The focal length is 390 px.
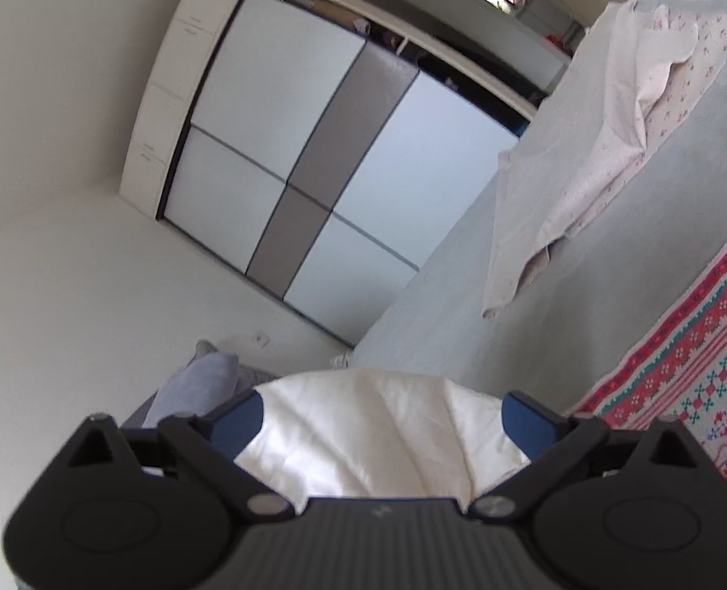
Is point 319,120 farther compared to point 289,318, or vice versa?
point 289,318

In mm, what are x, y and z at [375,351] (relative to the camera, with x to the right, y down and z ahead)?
(35, 168, 1156)

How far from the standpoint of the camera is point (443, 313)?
29.08 inches

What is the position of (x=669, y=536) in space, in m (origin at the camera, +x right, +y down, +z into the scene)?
(0.046, 0.037, 0.036)

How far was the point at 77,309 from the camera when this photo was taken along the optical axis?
1654 millimetres

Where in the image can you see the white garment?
(375, 429)

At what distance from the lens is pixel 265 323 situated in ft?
7.675

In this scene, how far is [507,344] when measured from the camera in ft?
1.394

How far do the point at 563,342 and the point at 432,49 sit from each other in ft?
5.646

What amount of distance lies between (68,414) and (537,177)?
1.896 metres

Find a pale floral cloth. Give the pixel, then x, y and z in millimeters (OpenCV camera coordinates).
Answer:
(610, 145), at (291, -182, 367)

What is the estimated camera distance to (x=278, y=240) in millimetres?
2275

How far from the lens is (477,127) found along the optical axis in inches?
64.38

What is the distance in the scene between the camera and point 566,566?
3.7 centimetres

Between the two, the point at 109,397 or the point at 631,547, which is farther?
the point at 109,397

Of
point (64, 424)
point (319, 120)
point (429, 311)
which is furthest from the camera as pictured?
point (319, 120)

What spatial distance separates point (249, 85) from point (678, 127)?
204.4 cm

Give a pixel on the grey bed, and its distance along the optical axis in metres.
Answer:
[610,258], 0.316 metres

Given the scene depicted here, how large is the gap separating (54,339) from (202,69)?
65.60 inches

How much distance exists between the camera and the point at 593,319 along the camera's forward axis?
29.8cm
